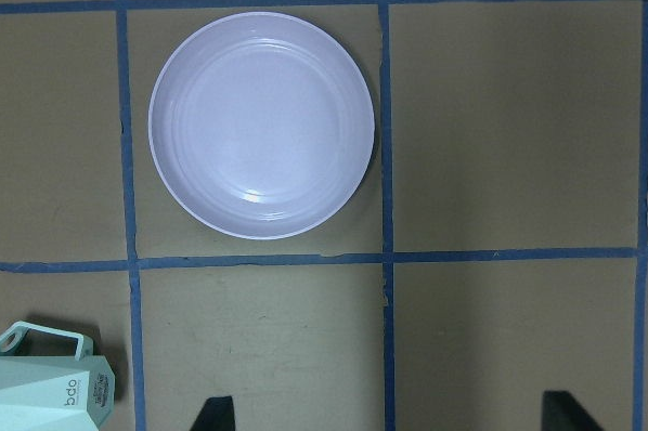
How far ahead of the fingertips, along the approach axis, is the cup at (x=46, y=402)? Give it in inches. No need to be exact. 10 inches or so.
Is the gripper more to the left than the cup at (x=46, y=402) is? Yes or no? no
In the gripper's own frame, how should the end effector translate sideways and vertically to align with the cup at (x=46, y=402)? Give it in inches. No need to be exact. It's 10 inches to the left and 5 inches down.
